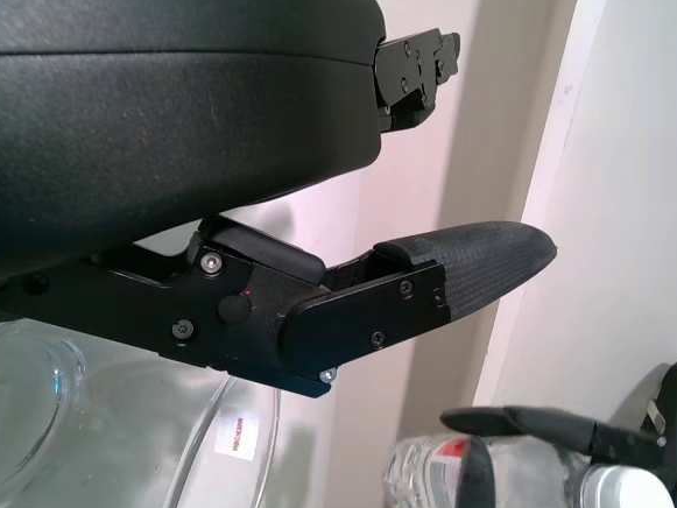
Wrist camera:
What is the depth value of the bottle at pixel [515, 492] (cm)? It's about 21.6cm away.
Please tell me whether point [392, 393] or point [393, 185] is farther from the camera. I'd go with point [392, 393].
Estimate the camera's range to point [417, 200]. Use cm. I'd estimate 57.3cm.
the depth at point [637, 489] (cm)? Roughly 18.5cm from the viewpoint.
Looking at this photo, would you say point [598, 432] is nearer to the camera than point [410, 378]? True or false? true
